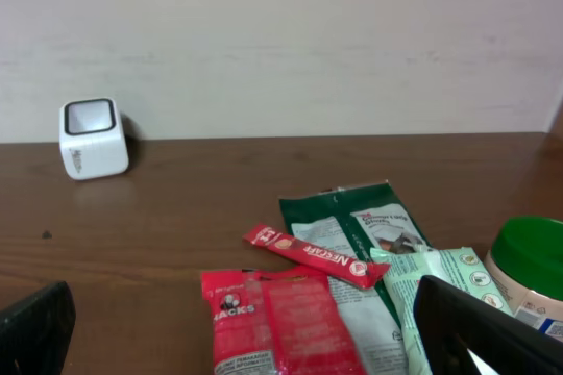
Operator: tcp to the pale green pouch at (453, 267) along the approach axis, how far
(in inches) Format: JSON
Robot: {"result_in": 5.7}
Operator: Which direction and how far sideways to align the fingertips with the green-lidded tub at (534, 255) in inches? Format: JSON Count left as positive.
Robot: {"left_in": -7.9}
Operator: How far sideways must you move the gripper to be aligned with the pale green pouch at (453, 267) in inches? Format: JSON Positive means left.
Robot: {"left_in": -6.7}
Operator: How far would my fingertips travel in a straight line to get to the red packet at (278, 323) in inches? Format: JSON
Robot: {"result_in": 6.7}
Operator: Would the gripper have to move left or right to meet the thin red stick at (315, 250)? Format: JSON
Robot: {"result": "right"}
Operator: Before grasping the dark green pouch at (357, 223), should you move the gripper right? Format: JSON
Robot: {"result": true}
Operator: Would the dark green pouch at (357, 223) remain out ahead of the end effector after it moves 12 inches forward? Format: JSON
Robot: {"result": false}
